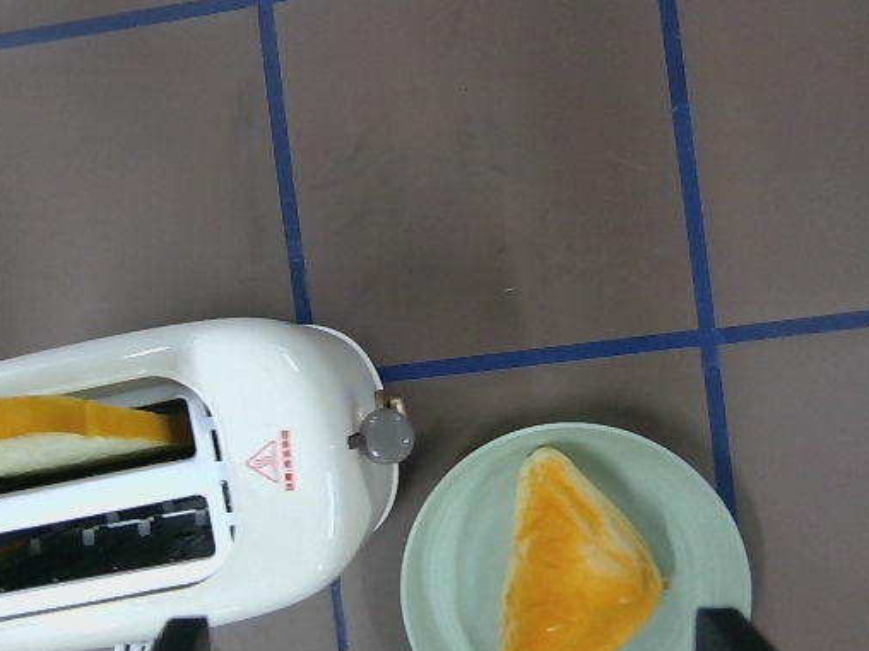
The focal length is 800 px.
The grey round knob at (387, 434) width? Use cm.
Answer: 2.4 cm
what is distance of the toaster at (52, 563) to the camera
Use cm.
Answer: 38.5 cm
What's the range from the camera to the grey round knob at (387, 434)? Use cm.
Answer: 34.3 cm
